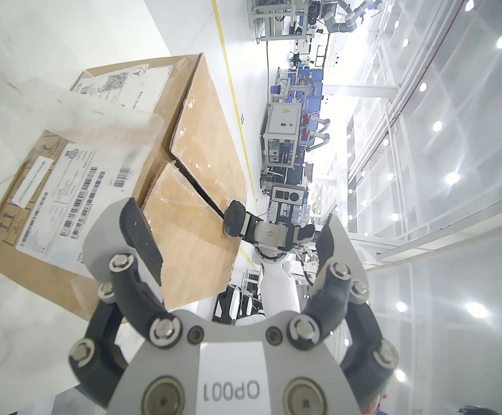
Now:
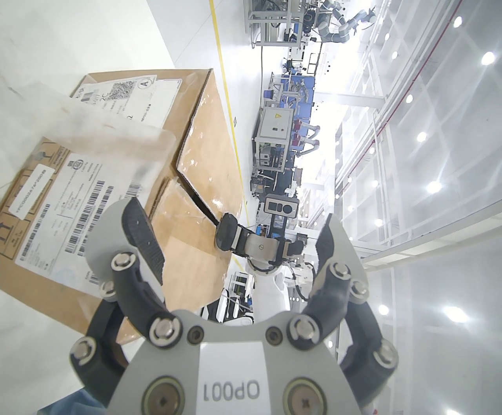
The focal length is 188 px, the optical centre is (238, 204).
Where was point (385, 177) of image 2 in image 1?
[401, 170]
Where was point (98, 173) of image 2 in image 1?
[92, 160]
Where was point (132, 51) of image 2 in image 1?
[129, 46]
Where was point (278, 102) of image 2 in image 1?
[285, 97]
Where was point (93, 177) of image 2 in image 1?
[87, 164]
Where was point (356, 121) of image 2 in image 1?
[368, 112]
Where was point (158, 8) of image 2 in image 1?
[160, 9]
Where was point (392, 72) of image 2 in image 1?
[403, 60]
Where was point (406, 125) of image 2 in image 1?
[421, 114]
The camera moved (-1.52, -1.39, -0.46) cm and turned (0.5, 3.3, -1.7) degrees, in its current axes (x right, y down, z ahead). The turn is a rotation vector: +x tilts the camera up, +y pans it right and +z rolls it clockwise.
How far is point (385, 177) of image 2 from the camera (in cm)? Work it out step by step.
Match in image 1: (401, 170)
Lens distortion: too large to triangulate
Depth ≈ 596.4 cm
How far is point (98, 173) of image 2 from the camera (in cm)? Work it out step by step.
Match in image 1: (92, 160)
Lens distortion: too large to triangulate
Depth ≈ 14.9 cm
